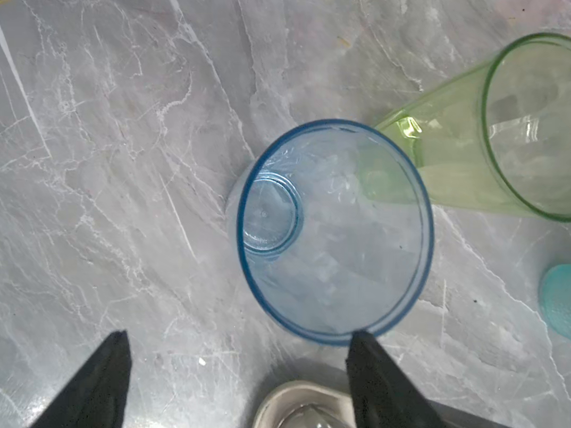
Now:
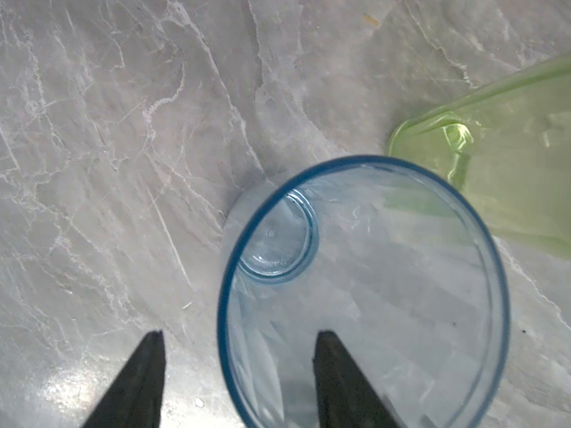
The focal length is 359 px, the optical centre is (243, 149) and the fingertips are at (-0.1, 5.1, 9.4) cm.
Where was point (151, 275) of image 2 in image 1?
[161, 249]
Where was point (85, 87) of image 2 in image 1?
[109, 91]
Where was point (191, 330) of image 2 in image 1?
[195, 298]
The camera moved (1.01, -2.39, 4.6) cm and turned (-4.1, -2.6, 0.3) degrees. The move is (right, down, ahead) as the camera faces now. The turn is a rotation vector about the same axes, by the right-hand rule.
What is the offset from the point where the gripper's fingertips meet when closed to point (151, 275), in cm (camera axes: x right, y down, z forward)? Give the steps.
Match in image 1: (161, 249)
Lens distortion: small
Corrected for the turn = (161, 249) rotated by (4.1, 2.6, -0.3) degrees = (180, 221)
Parallax in y = 221 - 275 = -54 px
Pixels from centre = 221 - 149 = 72 px
Depth = (focal length * move down - pixels from centre * move ahead) / parallax = (359 * (-2.39) - 72 * 4.6) / (-54) = (-858.01 - 331.2) / (-54) = -1189.21 / (-54) = 22.0 cm
Right of the camera ~ -5.6 cm
Down from the camera ~ 7.2 cm
Offset = (right, down, depth) - fingertips = (-5.6, 7.2, 22.0) - (-0.1, 5.1, 9.4) = (-5.5, 2.1, 12.6) cm
Would the fingertips close on that exact spot? no
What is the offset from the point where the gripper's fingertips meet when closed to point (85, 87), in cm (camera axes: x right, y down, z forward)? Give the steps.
Match in image 1: (109, 91)
Lens distortion: small
Corrected for the turn = (109, 91) rotated by (4.1, 2.6, -0.3) degrees = (125, 66)
Parallax in x = 125 - 85 = 40 px
Pixels from centre = 125 - 243 = -118 px
Depth = (focal length * move right - pixels from centre * move ahead) / parallax = (359 * 1.01 - (-118) * 4.6) / 40 = (362.59 - (-542.8)) / 40 = 905.39 / 40 = 22.6 cm
Right of the camera ~ -9.9 cm
Down from the camera ~ -3.6 cm
Offset = (right, down, depth) - fingertips = (-9.9, -3.6, 22.6) - (-0.1, 5.1, 9.4) = (-9.8, -8.7, 13.2) cm
Would the fingertips close on that exact spot? no
